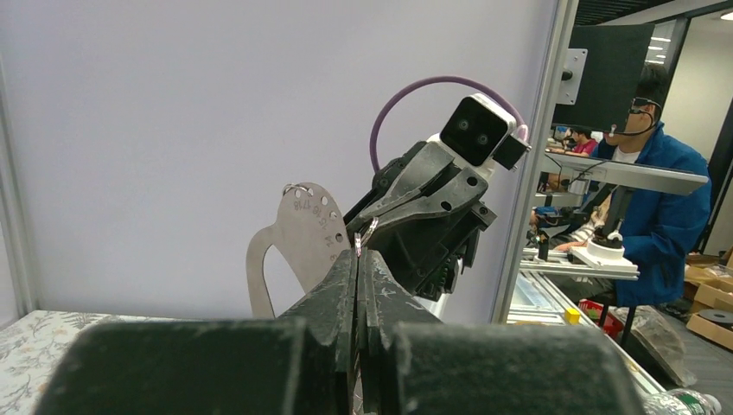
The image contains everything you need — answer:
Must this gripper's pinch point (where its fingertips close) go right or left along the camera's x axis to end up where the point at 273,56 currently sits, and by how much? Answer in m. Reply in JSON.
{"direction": "left", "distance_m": 0.171}

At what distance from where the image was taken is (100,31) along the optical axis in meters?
0.66

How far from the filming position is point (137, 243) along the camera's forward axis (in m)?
0.77

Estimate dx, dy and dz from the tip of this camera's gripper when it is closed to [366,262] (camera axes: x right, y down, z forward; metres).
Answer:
(0.002, -0.002, -0.026)

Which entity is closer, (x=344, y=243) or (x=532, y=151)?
(x=344, y=243)

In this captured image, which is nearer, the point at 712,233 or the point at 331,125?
the point at 331,125

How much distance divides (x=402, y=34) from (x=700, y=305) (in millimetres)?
3301

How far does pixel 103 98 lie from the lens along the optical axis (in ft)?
2.27

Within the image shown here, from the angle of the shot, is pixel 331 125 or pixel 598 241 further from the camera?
pixel 598 241

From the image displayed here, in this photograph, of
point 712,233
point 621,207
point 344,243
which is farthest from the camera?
point 712,233

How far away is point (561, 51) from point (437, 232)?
24.10 inches

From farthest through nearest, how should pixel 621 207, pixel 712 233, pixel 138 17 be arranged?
1. pixel 712 233
2. pixel 621 207
3. pixel 138 17

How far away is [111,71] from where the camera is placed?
0.68 meters

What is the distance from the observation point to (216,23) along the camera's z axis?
2.170 ft

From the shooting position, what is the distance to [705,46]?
117.61 inches

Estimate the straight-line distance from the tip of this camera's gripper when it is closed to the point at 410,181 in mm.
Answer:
96

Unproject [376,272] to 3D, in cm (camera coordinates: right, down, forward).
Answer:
(0.2, 1.8, 11.1)

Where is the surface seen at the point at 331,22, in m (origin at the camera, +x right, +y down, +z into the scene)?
(-0.066, -0.338, 0.663)

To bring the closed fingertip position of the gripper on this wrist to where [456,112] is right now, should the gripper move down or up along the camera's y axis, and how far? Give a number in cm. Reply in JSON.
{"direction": "up", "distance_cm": 9.1}

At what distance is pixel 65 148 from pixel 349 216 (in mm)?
746

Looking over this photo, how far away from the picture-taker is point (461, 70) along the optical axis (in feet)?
2.26

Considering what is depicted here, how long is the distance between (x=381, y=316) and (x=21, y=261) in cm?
99.3

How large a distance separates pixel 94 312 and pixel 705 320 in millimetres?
3321

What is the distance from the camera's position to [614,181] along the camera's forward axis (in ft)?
2.94

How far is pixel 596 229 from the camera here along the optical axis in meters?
1.29

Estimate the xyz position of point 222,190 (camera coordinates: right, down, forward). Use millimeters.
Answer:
(-293, -42, 746)

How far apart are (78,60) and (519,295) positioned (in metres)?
1.15
